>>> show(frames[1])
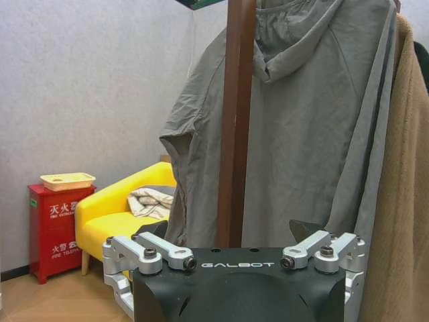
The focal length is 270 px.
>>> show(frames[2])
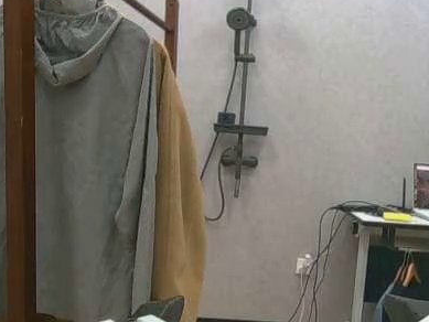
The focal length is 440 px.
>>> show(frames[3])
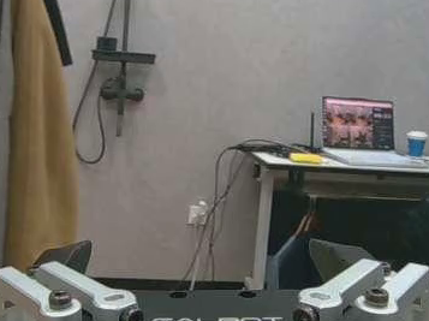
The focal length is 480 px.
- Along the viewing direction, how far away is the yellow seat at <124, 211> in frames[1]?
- 1.83m
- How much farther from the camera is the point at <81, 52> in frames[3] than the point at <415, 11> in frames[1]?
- 0.58m
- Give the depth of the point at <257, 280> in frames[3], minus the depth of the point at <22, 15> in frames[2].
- 1.25m
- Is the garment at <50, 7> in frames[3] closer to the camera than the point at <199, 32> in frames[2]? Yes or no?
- yes
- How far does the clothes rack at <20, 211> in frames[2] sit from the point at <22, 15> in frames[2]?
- 0.36m
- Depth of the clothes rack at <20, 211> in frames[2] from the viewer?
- 0.85m
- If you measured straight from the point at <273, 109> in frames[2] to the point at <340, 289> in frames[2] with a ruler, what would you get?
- 1.05m
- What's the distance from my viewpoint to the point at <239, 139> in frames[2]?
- 2.28m
